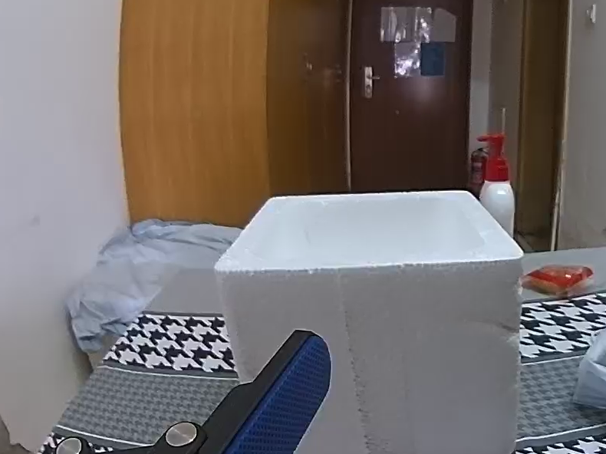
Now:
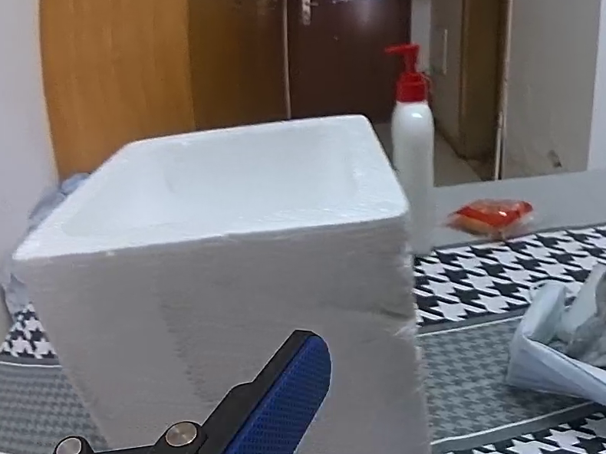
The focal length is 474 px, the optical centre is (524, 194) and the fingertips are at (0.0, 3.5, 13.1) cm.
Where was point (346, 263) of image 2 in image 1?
[481, 289]
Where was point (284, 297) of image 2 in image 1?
[434, 313]
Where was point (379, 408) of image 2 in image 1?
[485, 401]
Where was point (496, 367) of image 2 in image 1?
[565, 390]
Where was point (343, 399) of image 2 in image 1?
[460, 391]
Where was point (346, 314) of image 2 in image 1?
[474, 325]
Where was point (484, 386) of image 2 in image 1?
[555, 403]
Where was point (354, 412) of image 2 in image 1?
[469, 404]
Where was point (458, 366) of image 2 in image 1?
[534, 389]
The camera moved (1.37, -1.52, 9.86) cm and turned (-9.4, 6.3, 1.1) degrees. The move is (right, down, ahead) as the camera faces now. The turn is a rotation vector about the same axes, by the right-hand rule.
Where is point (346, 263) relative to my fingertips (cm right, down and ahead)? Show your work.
Same point in image 1: (481, 289)
Lens distortion: too large to triangulate
Depth by eye ≈ 17.2 cm
Right of the camera ≈ -6.8 cm
Down from the camera ≈ 2.6 cm
Offset = (right, down, depth) − fingertips = (-6.8, 2.6, 17.2) − (0.0, 3.5, 13.1) = (-6.8, -0.9, 4.1) cm
Is that point where the fingertips would close? no
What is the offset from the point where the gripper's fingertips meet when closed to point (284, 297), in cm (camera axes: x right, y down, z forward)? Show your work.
Same point in image 1: (434, 313)
Lens distortion: too large to triangulate
Depth by eye ≈ 16.4 cm
Right of the camera ≈ -9.3 cm
Down from the camera ≈ 4.0 cm
Offset = (right, down, depth) − fingertips = (-9.3, 4.0, 16.4) − (0.0, 3.5, 13.1) = (-9.3, 0.5, 3.3) cm
Is that point where the fingertips would close? no
